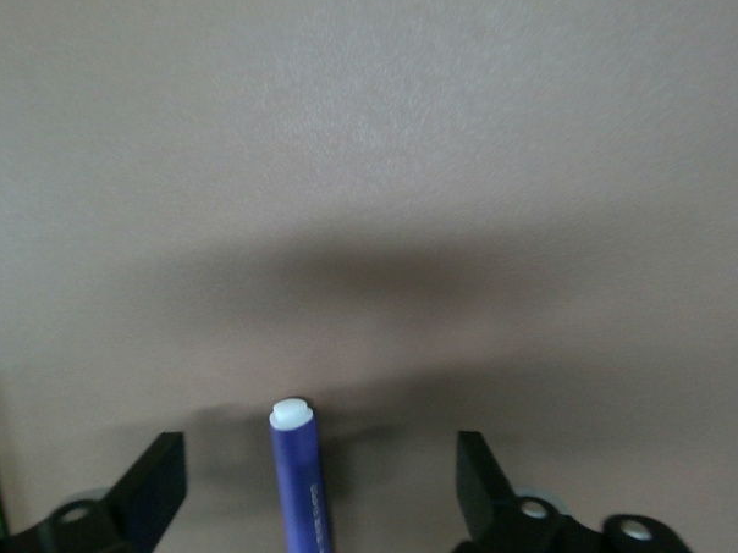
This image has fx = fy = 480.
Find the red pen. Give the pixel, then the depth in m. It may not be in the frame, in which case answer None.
None
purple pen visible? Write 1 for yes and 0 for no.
1
